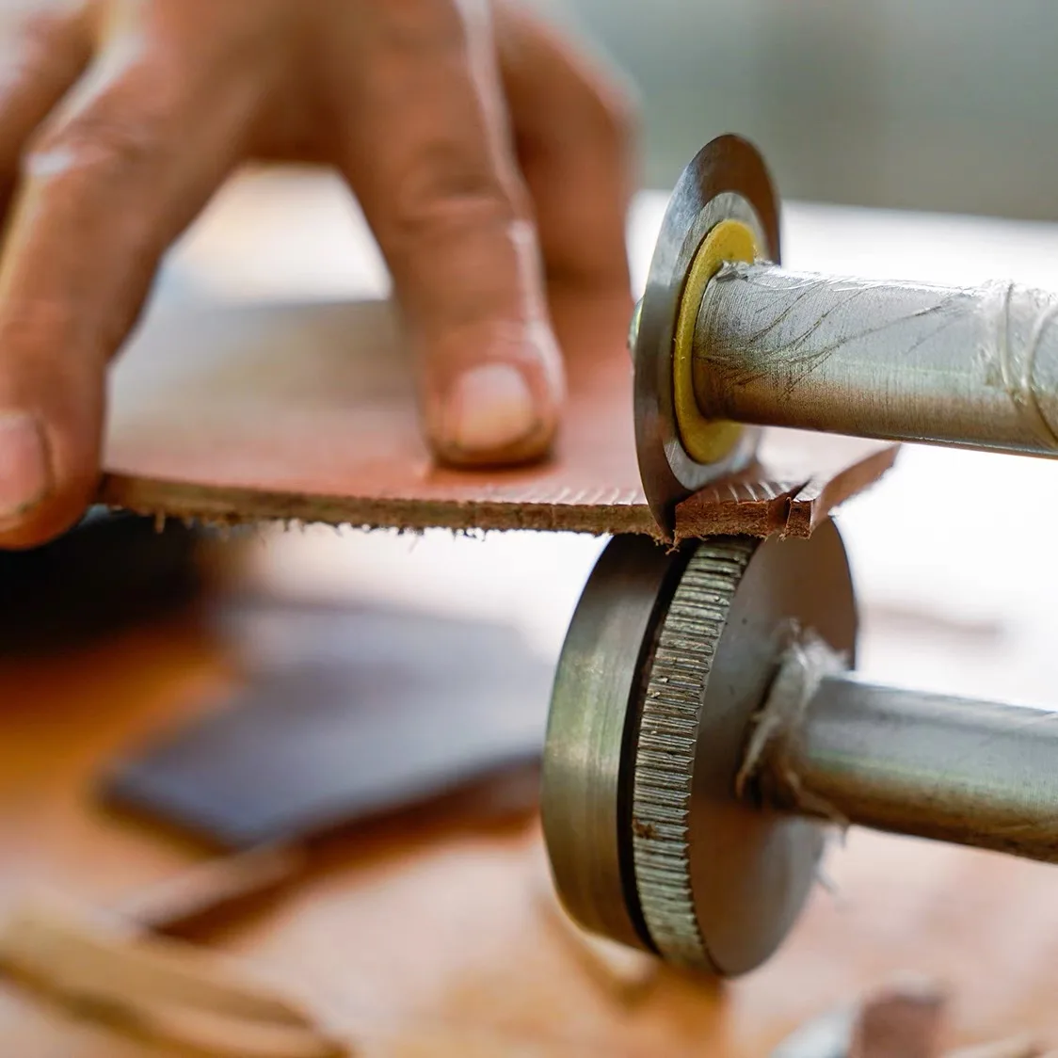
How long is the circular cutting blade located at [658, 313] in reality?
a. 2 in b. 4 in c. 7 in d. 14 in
a
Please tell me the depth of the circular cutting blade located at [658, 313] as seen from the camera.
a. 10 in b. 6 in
a
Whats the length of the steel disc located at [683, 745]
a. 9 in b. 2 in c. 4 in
b
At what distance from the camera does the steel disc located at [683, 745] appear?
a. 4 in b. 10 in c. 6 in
b
